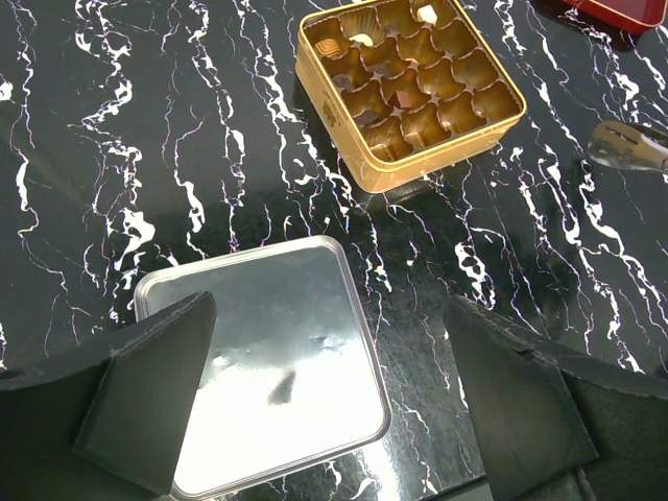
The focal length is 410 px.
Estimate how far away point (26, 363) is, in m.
0.320
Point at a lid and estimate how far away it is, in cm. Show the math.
Position in the image: (290, 397)
Edge pixels: (236, 254), (286, 472)
Span in the image = √((286 - 236)² + (472 - 254)²) = 224 px
Real span ≈ 18.8 cm
Distance = focal length · real span / span in the image = 410 · 18.8 / 224 = 34.4 cm
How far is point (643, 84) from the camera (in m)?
0.521
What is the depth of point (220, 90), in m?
0.423
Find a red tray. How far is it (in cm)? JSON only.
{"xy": [637, 16], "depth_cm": 55.2}
